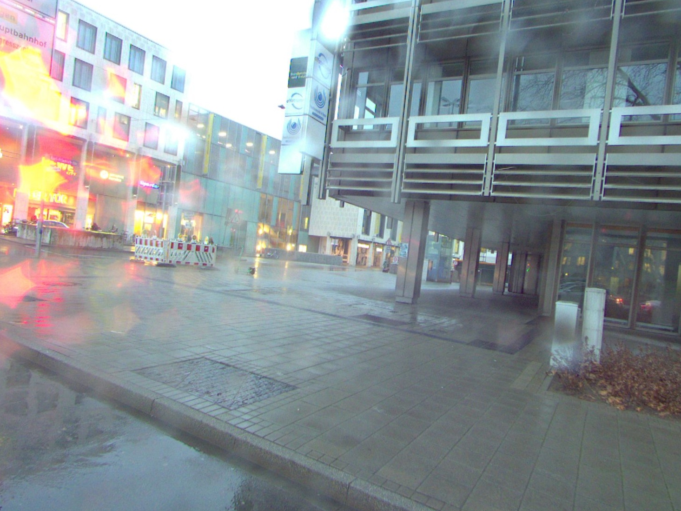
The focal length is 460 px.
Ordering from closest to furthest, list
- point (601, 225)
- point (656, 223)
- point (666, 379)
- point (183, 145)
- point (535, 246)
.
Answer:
point (666, 379) → point (656, 223) → point (601, 225) → point (535, 246) → point (183, 145)

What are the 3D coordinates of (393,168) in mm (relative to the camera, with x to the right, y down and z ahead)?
(1653, -2576, 14099)

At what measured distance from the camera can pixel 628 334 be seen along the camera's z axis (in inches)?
472

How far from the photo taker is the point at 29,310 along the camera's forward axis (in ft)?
24.1

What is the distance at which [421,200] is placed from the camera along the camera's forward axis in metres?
14.0

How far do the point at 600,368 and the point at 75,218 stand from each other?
183 feet

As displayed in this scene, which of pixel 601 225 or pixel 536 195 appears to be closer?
pixel 536 195

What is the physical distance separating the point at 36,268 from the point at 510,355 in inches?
509

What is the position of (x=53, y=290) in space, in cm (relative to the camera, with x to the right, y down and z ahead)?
(-594, 71, 966)

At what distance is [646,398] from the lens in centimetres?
558

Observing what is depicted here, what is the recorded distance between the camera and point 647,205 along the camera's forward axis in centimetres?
1075

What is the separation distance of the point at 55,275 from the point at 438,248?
3484 centimetres

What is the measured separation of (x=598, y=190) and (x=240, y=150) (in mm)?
60217

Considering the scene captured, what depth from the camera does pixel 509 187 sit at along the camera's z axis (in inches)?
486

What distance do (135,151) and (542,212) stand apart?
153ft

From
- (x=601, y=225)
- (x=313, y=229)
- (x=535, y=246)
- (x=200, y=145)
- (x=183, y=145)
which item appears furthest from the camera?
(x=313, y=229)

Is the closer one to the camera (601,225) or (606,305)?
(606,305)

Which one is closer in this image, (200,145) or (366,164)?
(366,164)

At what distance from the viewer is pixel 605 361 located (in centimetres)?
644

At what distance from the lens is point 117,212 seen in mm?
51902

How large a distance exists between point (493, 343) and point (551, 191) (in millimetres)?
5144

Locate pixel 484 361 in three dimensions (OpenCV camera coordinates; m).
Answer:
(2.27, 1.60, 7.15)

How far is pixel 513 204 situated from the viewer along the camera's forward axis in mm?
12486
